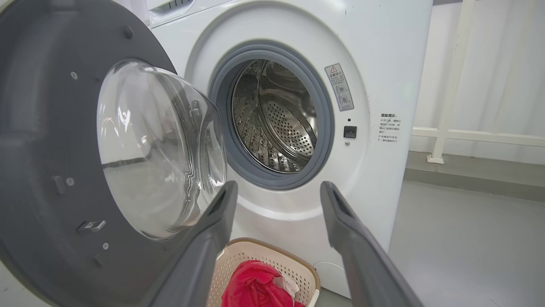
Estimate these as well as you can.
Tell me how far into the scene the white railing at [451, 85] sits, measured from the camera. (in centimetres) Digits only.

87.3

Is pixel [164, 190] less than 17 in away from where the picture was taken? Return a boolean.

true

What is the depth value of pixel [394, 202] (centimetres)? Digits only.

36.3

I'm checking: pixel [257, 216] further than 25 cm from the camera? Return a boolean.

true

